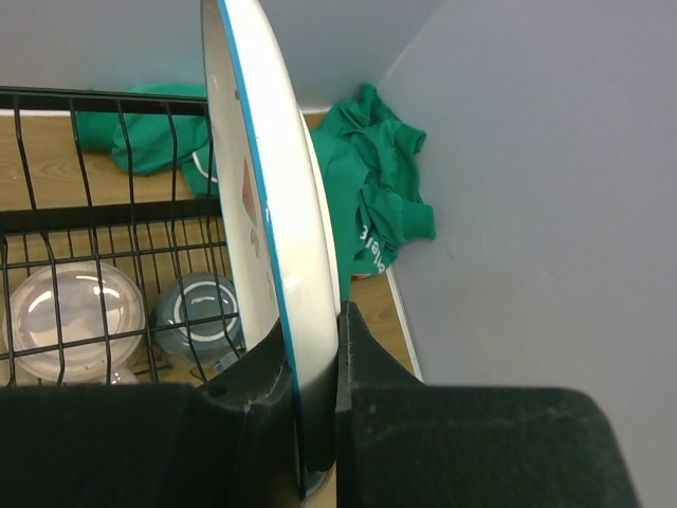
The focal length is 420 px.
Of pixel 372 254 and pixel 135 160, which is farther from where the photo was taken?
pixel 372 254

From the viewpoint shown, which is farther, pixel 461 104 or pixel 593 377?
pixel 461 104

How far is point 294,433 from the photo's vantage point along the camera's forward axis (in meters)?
0.095

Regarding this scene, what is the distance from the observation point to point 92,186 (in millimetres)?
439

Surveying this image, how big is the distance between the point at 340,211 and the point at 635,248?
26.0 cm

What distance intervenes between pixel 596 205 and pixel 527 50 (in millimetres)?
158

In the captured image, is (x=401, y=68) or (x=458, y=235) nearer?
(x=458, y=235)

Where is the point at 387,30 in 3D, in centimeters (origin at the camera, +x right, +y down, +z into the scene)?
(5.4, -26.2, 47.9)

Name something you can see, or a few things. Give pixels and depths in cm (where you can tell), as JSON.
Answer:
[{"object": "black wire dish rack", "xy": [106, 101]}, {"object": "red motif", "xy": [249, 193]}, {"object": "grey-blue mug", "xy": [201, 312], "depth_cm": 32.0}]

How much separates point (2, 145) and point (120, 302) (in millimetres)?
264

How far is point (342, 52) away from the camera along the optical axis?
0.495 meters

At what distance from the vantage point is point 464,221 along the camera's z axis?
0.485m

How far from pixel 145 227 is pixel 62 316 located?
18.6 cm

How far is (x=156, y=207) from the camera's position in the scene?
1.324 feet

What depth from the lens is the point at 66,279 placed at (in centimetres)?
28.5

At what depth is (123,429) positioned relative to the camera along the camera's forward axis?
3.3cm

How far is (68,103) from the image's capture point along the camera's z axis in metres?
0.217

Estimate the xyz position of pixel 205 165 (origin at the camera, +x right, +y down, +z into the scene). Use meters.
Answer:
(-0.145, -0.097, 0.443)
